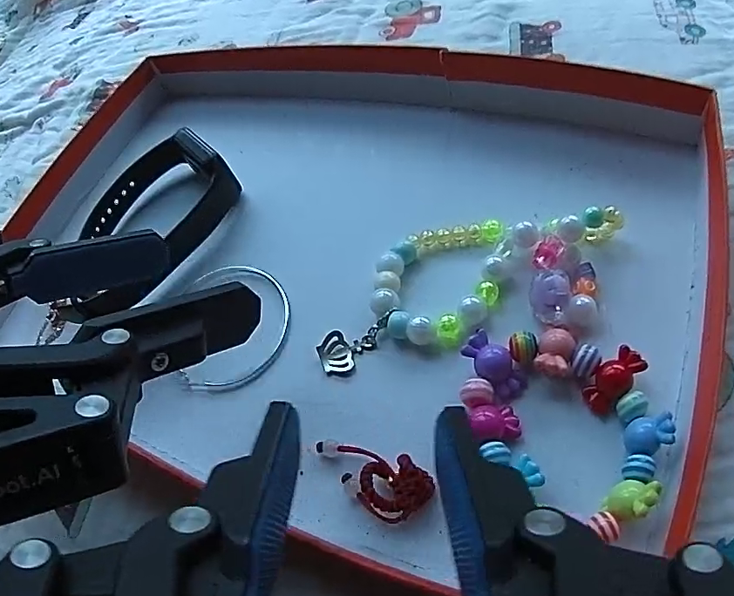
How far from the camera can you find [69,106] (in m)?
0.34

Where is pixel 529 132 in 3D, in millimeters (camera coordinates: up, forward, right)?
(69, 212, 69)

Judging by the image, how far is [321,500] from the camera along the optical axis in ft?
0.50

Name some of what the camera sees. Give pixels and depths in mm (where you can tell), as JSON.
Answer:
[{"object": "red cord knot", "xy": [392, 481]}, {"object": "silver hoop", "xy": [266, 337]}, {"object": "orange-rimmed tray", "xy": [715, 198], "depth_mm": 151}, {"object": "black band", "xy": [187, 189]}, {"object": "candy-bead bracelet", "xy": [588, 389]}]

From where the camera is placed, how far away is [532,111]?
21.4cm

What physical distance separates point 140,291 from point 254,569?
0.16 meters

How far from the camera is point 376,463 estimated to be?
5.93 inches

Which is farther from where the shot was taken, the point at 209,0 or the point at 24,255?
the point at 209,0

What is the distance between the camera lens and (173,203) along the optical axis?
0.24 metres

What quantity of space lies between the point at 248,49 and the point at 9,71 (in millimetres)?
377

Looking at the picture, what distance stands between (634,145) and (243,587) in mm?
208

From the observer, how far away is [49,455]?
86 millimetres

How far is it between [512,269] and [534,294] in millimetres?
15

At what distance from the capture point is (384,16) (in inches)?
11.24

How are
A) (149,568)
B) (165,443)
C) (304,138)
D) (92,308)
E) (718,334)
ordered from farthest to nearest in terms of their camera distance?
(304,138) → (92,308) → (165,443) → (718,334) → (149,568)

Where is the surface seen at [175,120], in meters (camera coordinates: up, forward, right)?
(0.102, 0.284, -0.111)

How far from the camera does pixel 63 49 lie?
0.40 m

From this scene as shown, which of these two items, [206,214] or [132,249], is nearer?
[132,249]
